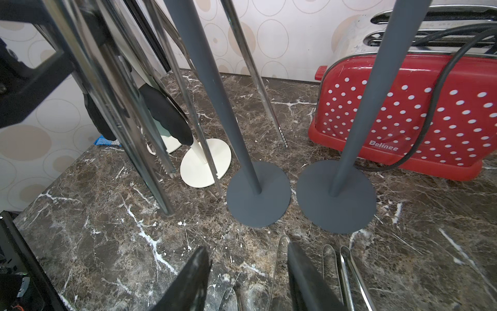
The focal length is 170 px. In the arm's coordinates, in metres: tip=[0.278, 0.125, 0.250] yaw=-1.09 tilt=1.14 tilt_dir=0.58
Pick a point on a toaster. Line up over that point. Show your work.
Toaster: pixel (403, 116)
Where the gripper would land: (280, 284)
Offset right in the image ≈ 0.210 m
Offset up in the image ≈ 0.185 m
Image right, in the arm's axes = (cos(yaw), sin(yaw)) = (cos(-1.09), sin(-1.09)) = (0.462, -0.887)
Image up, in the arm's axes = (-sin(yaw), cos(yaw)) = (0.887, 0.462)
Move = offset right × image right + offset up × image up = 0.210 × (0.462, -0.887) + 0.185 × (0.887, 0.462) = (0.261, -0.101) m
Goal = tip + move = (0.278, 0.125) + (0.261, -0.101) = (0.539, 0.024) m
Length of the move = √(0.261² + (-0.101)²) = 0.280 m
Lined up already (within 0.02 m)? 0.280 ≥ 0.02, so no
